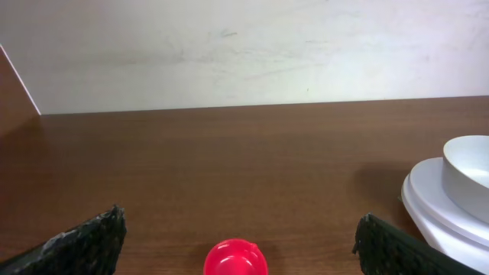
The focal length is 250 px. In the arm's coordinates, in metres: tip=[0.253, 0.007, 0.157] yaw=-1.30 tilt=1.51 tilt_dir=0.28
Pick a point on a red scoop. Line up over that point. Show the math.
Red scoop: pixel (234, 258)
Spot straight below the gripper: below the image
Gap right in the image ≈ -0.019 m
Gap up in the image ≈ 0.089 m
Image right, in the arm's axes = (cos(yaw), sin(yaw)) = (cos(-1.30), sin(-1.30)) = (0.267, -0.964)
Image up, in the arm's axes = (-sin(yaw), cos(yaw)) = (0.964, 0.267)
Move = gap right × image right + gap up × image up = -0.019 × (0.267, -0.964) + 0.089 × (0.964, 0.267) = (0.081, 0.042) m
New position = tip + move = (0.253, 0.007) + (0.081, 0.042) = (0.334, 0.049) m
Distance to move = √(0.081² + 0.042²) = 0.091 m
Lined up to begin with (within 0.02 m)? 0.091 ≥ 0.02, so no
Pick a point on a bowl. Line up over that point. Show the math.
Bowl: pixel (466, 149)
Spot straight below the gripper: below the image
Gap right in the image ≈ 0.259 m
Gap up in the image ≈ 0.184 m
Image right, in the arm's axes = (cos(yaw), sin(yaw)) = (cos(-1.30), sin(-1.30)) = (0.267, -0.964)
Image up, in the arm's axes = (-sin(yaw), cos(yaw)) = (0.964, 0.267)
Move = gap right × image right + gap up × image up = 0.259 × (0.267, -0.964) + 0.184 × (0.964, 0.267) = (0.247, -0.201) m
New position = tip + move = (0.253, 0.007) + (0.247, -0.201) = (0.500, -0.194) m
Distance to move = √(0.247² + (-0.201)²) = 0.318 m
Lined up to begin with (within 0.02 m)? 0.318 ≥ 0.02, so no
